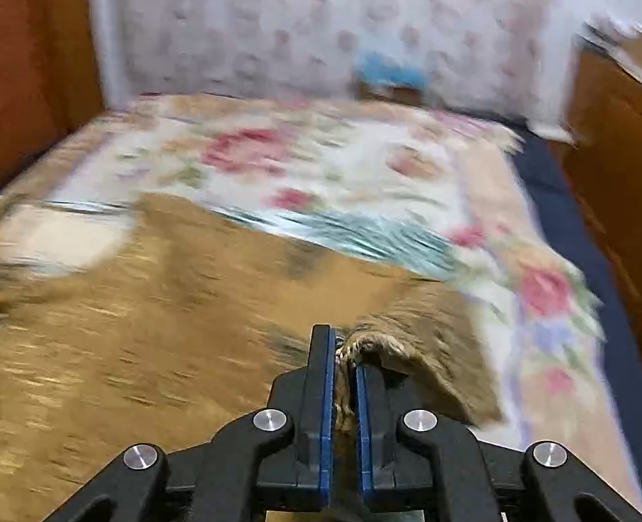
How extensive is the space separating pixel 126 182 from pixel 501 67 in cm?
160.8

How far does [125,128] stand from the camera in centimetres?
120.3

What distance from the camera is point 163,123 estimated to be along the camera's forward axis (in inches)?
47.33

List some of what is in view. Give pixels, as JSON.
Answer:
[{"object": "bed", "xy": [346, 177]}]

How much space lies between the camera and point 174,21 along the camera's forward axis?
5.697ft

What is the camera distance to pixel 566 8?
1.406 meters

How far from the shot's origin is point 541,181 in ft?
3.316

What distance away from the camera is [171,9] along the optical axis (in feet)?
5.570

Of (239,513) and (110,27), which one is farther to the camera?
(110,27)

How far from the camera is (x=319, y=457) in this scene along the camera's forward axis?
0.255 feet

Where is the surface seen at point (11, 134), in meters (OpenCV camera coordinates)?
(-0.897, -0.342, 0.936)

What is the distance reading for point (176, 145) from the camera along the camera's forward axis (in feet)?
3.542

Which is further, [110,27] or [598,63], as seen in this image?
[110,27]

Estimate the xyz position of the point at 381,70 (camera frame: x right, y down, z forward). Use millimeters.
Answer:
(266, -847, 1742)

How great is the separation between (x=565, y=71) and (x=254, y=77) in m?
1.491

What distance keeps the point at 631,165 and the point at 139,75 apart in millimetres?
2295

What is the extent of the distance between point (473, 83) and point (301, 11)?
2.775 ft

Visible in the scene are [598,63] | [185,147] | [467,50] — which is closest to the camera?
[185,147]
